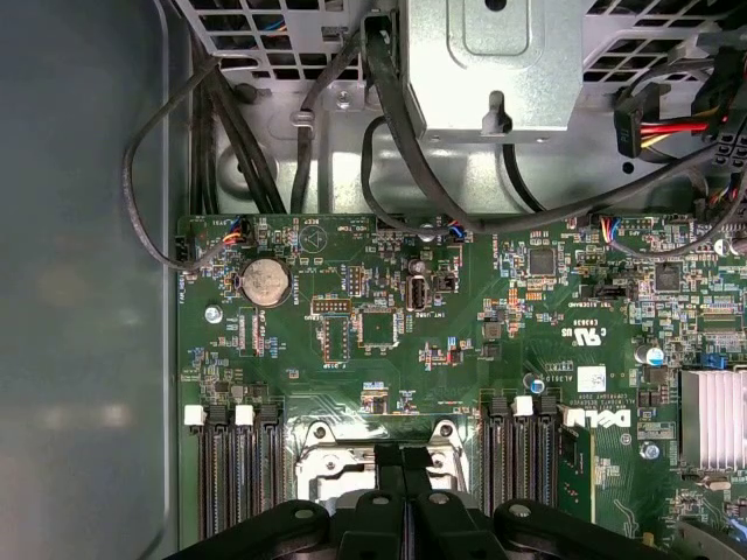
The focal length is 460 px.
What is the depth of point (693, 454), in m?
0.200
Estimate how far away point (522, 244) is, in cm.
20.7
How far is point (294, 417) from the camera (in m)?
0.204
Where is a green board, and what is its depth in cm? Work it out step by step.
Location: (515, 309)
Opposite edges: (178, 327), (677, 390)
Size in the image = √((677 − 178)² + (390 − 327)²) = 503 px
Real size ≈ 22.7 cm
Distance from the camera = focal length × real size ÷ size in the image = 460 × 22.7 ÷ 503 = 20.8 cm
